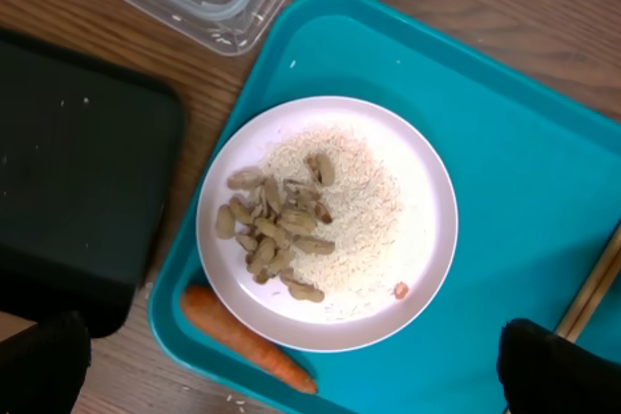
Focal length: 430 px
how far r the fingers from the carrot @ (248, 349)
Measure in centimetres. 24.2
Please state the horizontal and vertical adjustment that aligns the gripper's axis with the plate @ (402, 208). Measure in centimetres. right by 8.0, then down by 8.6
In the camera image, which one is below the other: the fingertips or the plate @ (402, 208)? the fingertips
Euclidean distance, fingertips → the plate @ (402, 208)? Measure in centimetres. 23.9
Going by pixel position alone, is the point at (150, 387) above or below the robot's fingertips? below
